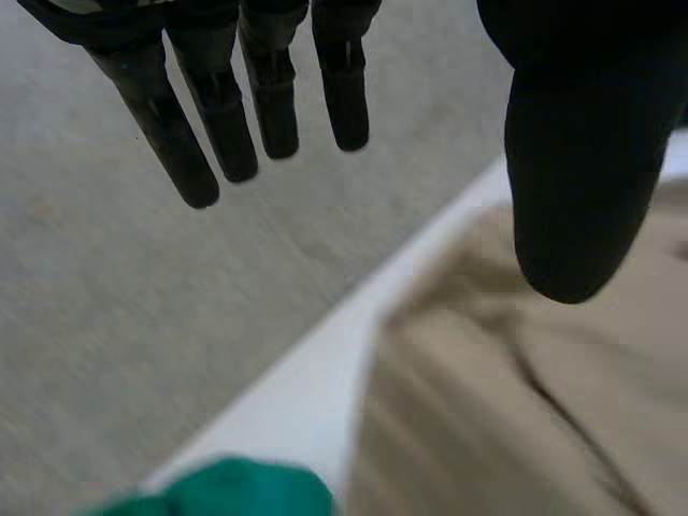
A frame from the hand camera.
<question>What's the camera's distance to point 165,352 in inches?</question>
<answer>approx. 25.6 inches</answer>
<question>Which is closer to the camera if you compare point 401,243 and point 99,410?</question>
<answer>point 99,410</answer>
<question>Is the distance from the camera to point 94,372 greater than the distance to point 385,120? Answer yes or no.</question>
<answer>no</answer>
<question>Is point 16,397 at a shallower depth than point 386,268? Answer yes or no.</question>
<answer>yes</answer>
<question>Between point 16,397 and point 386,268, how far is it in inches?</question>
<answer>approx. 23.3 inches</answer>
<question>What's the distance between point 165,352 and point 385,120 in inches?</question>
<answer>approx. 21.8 inches</answer>
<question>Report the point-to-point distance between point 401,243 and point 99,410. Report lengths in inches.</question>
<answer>approx. 22.4 inches</answer>
